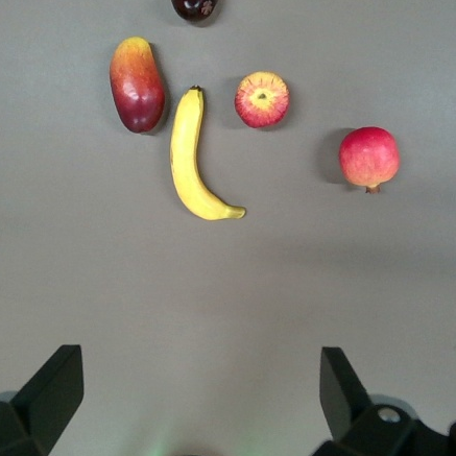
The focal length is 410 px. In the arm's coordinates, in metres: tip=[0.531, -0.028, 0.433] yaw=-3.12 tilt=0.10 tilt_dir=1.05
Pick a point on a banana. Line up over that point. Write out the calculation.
Banana: pixel (190, 159)
Where the gripper would land: (235, 206)
Offset right in the image: about -0.057 m
Offset up in the image: about 0.070 m
Image right, in the arm's axes = (cos(yaw), sin(yaw)) = (cos(-3.12), sin(-3.12)) = (-1.000, -0.022)
Image up, in the arm's axes = (-sin(yaw), cos(yaw)) = (0.022, -1.000)
Move = offset right * image right + offset up * image up = -0.057 * (-1.000, -0.022) + 0.070 * (0.022, -1.000) = (0.059, -0.069) m
Target = tip + move = (0.531, -0.028) + (0.059, -0.069) = (0.590, -0.097) m
Distance to move = sqrt(0.059^2 + (-0.069)^2) = 0.091 m
Lined up already (within 0.02 m)? 0.091 >= 0.02, so no
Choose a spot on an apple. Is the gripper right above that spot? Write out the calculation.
Apple: pixel (262, 100)
Where the gripper would land: (235, 206)
Offset right in the image: about 0.039 m
Offset up in the image: about 0.140 m
Image right, in the arm's axes = (cos(yaw), sin(yaw)) = (cos(-3.12), sin(-3.12)) = (-1.000, -0.022)
Image up, in the arm's axes = (-sin(yaw), cos(yaw)) = (0.022, -1.000)
Move = offset right * image right + offset up * image up = 0.039 * (-1.000, -0.022) + 0.140 * (0.022, -1.000) = (-0.036, -0.141) m
Target = tip + move = (0.531, -0.028) + (-0.036, -0.141) = (0.495, -0.169) m
Distance to move = sqrt((-0.036)^2 + (-0.141)^2) = 0.146 m
Lined up (within 0.02 m)? 0.146 >= 0.02, so no
